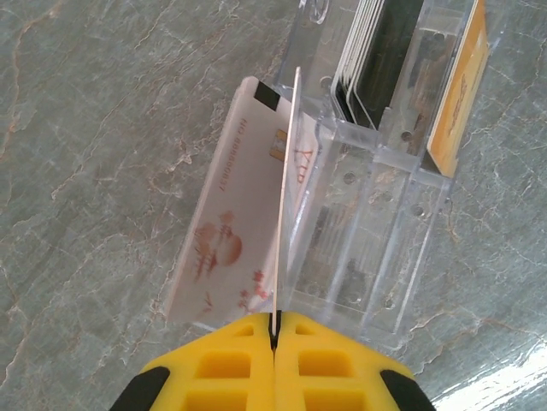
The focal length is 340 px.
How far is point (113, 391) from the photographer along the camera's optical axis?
238mm

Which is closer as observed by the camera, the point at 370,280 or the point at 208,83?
the point at 370,280

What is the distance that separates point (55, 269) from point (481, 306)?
295 millimetres

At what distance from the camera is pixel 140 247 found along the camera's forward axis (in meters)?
0.241

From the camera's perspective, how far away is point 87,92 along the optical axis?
0.838 ft

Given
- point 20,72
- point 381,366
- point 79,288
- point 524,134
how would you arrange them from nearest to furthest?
point 381,366
point 524,134
point 79,288
point 20,72

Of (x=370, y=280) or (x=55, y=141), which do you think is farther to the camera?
(x=55, y=141)

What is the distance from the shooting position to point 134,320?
23.8 cm

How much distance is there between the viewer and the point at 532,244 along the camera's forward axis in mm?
203

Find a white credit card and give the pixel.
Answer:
(226, 214)

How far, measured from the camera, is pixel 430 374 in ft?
0.681

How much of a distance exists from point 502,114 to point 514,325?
0.428 feet

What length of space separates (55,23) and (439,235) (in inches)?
12.80

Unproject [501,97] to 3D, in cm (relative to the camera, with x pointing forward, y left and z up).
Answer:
(21.1, -14.7, 6.9)

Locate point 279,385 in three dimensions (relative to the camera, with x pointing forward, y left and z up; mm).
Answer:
(58, -2, -31)

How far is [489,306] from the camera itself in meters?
0.205

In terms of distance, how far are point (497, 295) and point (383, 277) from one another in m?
0.068

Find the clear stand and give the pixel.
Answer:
(367, 257)

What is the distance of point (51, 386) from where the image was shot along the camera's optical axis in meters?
0.245
